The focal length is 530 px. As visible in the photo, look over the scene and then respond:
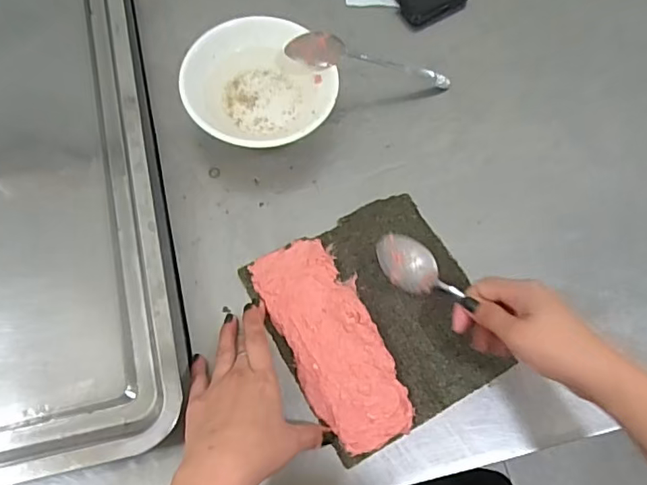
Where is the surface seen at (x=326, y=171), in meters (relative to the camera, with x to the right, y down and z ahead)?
(0.003, -0.069, 0.530)

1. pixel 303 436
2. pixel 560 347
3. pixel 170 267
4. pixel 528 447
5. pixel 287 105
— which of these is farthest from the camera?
pixel 287 105

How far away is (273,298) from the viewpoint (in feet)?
1.535

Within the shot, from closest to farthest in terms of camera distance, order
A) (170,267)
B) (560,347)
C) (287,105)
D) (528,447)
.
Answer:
(560,347) → (528,447) → (170,267) → (287,105)

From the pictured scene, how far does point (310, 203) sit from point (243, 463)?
26.2 centimetres

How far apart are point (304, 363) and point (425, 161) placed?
0.771 ft

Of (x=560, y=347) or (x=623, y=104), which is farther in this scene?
(x=623, y=104)

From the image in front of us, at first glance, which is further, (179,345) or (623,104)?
(623,104)

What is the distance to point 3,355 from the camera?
457mm

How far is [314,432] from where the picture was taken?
0.410 meters

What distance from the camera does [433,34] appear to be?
1.975 feet

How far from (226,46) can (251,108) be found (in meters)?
0.066

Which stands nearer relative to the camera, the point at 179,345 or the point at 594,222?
the point at 179,345

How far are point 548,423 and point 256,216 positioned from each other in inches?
12.57

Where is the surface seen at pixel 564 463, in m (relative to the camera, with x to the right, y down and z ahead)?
(0.536, 0.492, 1.154)

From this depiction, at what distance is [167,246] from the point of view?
488 mm

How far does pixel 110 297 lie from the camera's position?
0.472 metres

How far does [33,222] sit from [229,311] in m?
0.212

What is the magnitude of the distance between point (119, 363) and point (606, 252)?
458mm

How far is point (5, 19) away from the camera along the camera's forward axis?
61.2 centimetres

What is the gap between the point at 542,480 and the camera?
1155 mm

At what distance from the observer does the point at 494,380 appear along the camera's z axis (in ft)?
1.495

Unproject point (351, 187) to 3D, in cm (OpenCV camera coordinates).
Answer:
(2.7, -5.3, 52.5)
